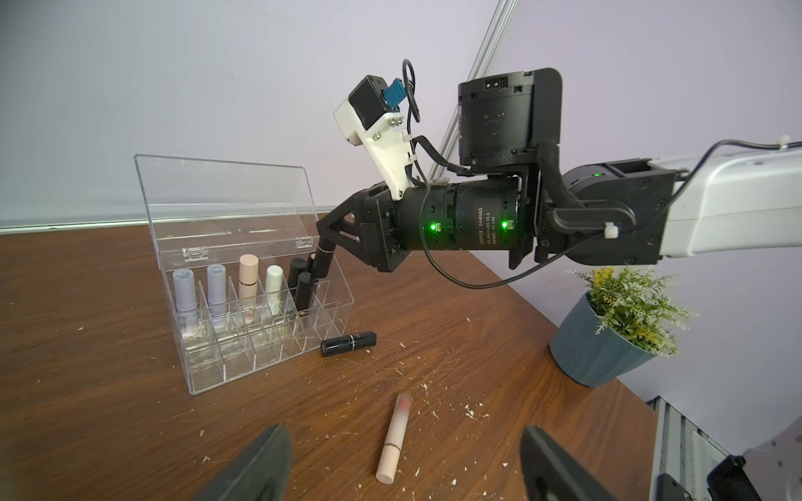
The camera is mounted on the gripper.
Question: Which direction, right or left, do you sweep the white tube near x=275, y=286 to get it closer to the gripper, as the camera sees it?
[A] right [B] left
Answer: [A] right

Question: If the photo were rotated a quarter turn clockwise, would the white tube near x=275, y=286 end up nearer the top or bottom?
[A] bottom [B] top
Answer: [B] top

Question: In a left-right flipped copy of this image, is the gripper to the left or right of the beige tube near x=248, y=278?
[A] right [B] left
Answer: [B] left

